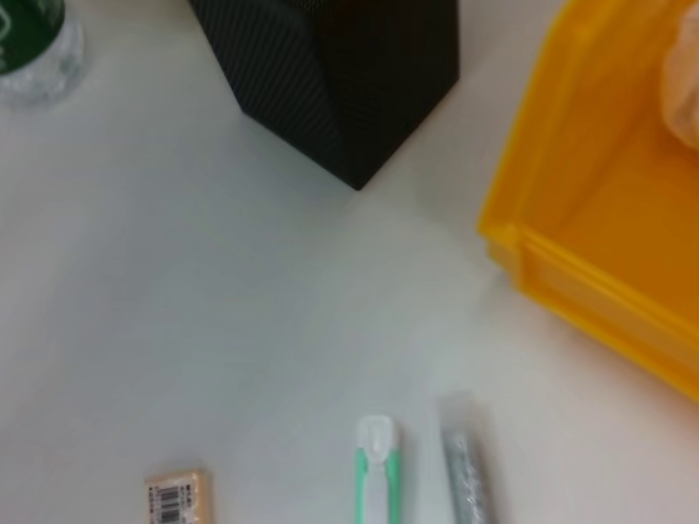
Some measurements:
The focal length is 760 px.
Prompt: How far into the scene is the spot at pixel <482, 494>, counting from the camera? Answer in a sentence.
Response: Looking through the camera, the spot at pixel <482, 494> is about 0.264 m away.

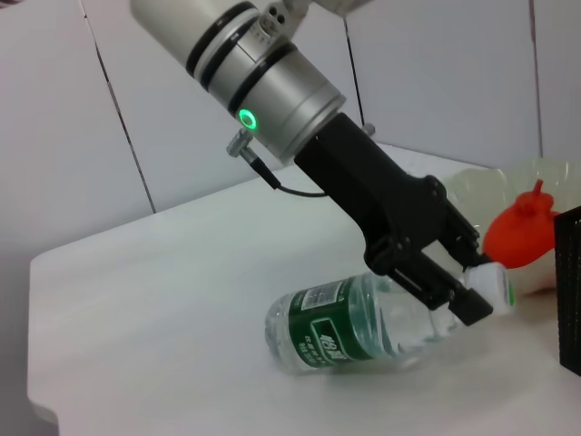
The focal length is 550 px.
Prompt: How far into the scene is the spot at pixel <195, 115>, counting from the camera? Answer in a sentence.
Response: Looking through the camera, the spot at pixel <195, 115> is about 0.893 m away.

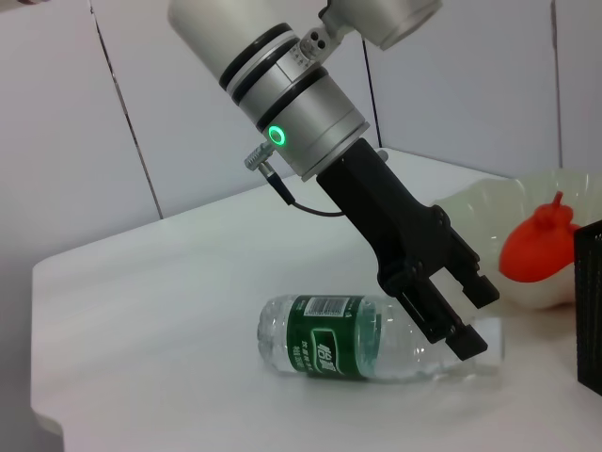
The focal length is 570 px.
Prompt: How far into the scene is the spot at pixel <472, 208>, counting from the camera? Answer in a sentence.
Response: Looking through the camera, the spot at pixel <472, 208> is about 0.586 m away.

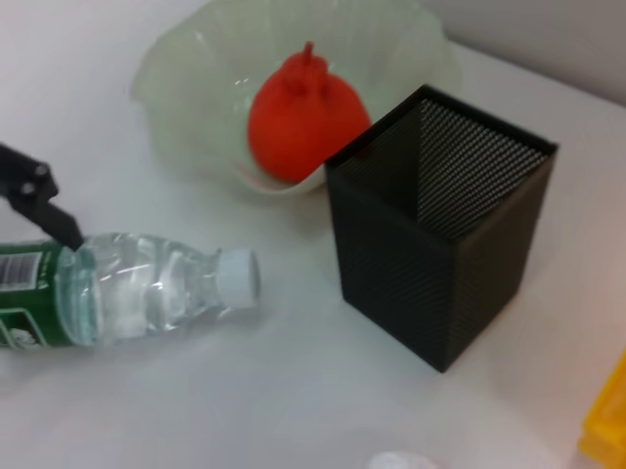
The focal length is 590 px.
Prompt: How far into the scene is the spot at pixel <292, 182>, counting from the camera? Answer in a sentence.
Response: Looking through the camera, the spot at pixel <292, 182> is about 0.389 m away.

